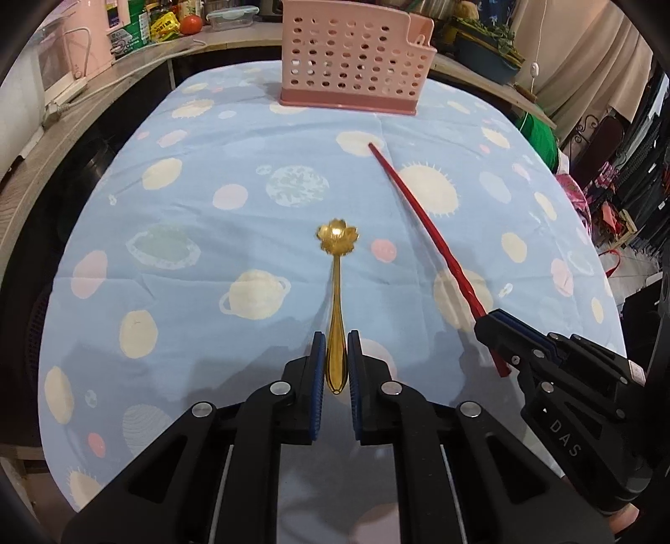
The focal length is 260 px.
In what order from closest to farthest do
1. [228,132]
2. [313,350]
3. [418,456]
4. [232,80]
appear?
[418,456] < [313,350] < [228,132] < [232,80]

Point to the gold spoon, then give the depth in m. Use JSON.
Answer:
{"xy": [337, 242], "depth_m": 0.179}

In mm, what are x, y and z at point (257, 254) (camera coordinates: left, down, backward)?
(53, -12, -169)

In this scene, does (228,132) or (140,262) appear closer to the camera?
(140,262)

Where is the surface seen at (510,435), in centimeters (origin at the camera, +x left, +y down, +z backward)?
(-5.0, 4.7, -5.0)

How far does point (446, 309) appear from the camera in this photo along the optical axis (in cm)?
16.7

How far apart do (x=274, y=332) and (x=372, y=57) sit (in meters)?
0.30

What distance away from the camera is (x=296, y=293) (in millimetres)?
160

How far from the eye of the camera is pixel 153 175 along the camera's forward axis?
0.631 feet

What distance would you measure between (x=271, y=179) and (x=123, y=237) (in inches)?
5.49

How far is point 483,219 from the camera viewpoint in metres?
0.21

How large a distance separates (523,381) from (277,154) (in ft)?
0.83

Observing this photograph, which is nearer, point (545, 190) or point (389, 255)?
point (389, 255)

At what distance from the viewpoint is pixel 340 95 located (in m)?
0.26

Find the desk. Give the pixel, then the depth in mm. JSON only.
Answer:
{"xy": [201, 176], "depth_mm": 197}

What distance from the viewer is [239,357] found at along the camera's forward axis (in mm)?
137

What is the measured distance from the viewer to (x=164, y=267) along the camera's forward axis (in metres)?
0.15

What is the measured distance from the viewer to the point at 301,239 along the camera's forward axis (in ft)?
0.59

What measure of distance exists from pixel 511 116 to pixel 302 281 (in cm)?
99.5
